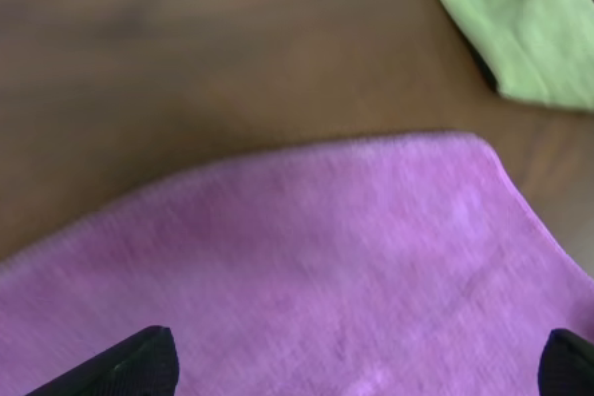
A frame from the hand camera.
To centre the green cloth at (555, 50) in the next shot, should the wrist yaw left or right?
right

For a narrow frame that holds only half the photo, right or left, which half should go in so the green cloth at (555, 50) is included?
right

